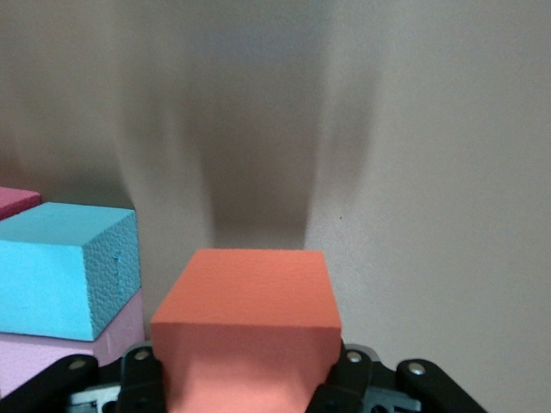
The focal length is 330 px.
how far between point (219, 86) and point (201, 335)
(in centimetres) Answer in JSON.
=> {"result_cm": 14.2}
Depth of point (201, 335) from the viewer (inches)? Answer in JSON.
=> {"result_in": 4.0}
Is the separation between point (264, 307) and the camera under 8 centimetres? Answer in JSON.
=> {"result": false}
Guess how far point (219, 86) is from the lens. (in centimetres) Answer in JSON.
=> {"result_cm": 19.1}
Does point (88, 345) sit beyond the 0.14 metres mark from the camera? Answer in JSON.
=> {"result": true}
